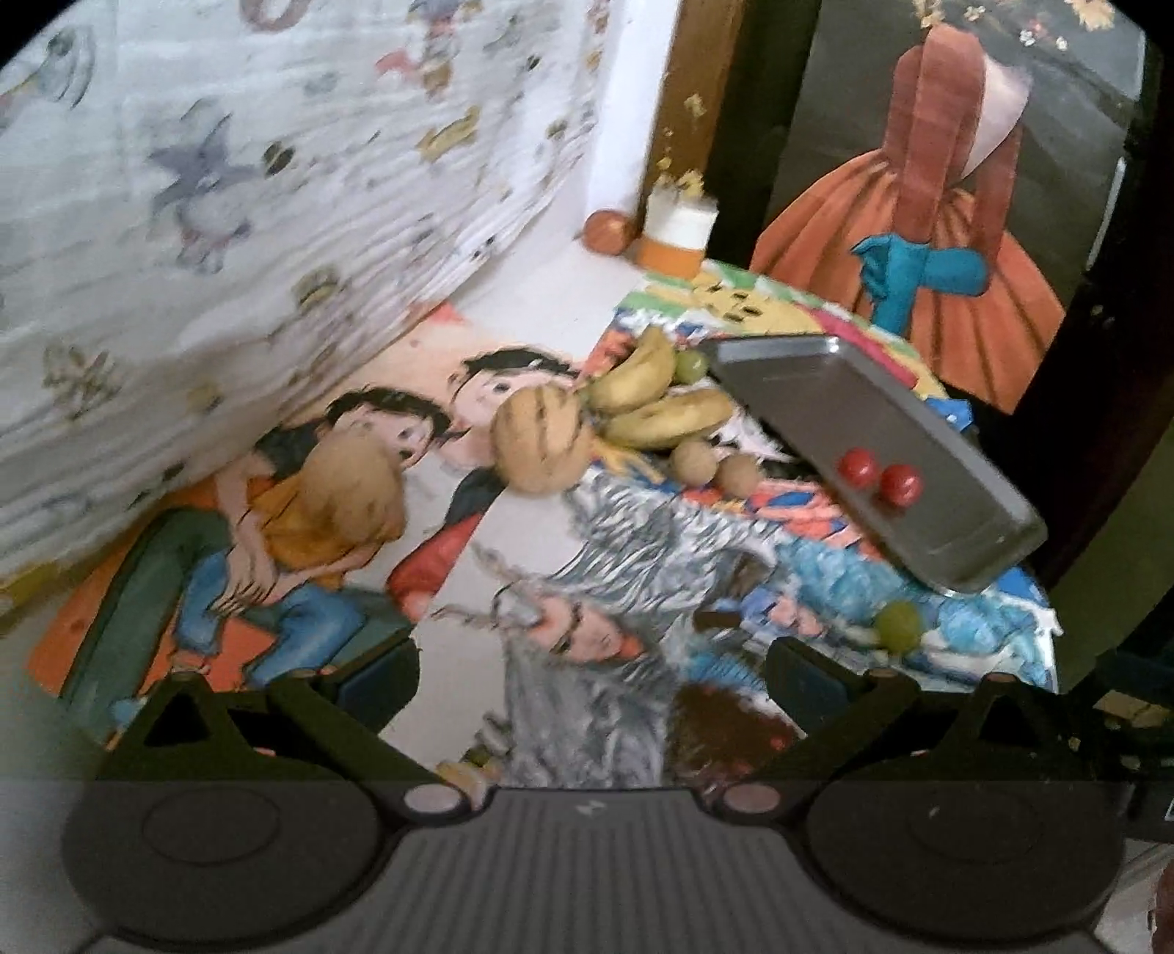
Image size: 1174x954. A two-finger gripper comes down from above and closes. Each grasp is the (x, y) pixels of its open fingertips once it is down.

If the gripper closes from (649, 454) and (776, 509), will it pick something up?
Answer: No

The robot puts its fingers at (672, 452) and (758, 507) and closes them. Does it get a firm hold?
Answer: No

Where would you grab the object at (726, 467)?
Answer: [[635, 465], [784, 495]]

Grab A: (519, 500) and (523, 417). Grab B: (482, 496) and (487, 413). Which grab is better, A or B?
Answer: A

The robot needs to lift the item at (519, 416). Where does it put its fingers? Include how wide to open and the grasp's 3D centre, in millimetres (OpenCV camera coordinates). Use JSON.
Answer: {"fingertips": [[487, 416], [610, 488]], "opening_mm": 77, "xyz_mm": [-22, -29, 263]}

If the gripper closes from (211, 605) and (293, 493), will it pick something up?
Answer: No

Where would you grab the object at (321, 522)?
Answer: [[292, 505], [417, 506]]

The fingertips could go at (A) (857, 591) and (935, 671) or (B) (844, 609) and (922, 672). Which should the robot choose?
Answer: A

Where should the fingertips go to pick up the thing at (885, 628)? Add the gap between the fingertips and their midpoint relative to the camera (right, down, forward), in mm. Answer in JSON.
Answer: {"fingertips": [[845, 629], [938, 632]], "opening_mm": 65, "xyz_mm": [152, 61, 237]}

